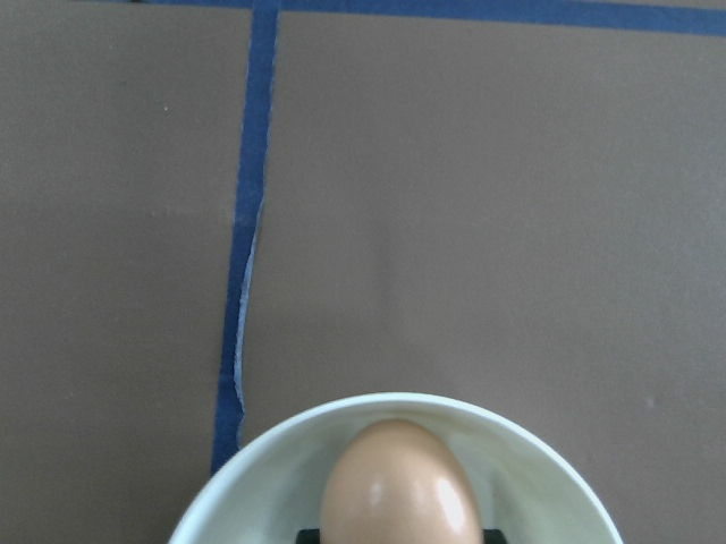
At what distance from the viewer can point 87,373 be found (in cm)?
18.2

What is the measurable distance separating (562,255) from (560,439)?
63 mm

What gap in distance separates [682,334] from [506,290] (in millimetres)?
62

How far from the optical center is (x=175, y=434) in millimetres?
180

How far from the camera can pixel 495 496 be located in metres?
0.17

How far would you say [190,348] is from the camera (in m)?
0.18

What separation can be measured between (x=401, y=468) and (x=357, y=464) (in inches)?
0.47

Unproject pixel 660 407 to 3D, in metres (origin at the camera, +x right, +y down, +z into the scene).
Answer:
(0.101, 0.045, 0.180)

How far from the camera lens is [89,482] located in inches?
7.01

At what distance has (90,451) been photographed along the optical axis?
0.588 feet

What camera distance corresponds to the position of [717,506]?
0.579 ft

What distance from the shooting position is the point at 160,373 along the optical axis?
182 mm

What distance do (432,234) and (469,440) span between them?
0.07 metres

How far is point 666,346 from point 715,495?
0.171 ft

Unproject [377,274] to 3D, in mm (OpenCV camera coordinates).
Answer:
(5, 0, 185)

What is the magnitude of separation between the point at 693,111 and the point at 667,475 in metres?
0.13

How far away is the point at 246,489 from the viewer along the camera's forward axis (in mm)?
150

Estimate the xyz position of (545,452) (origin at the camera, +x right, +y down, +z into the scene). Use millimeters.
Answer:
(50, 49, 147)
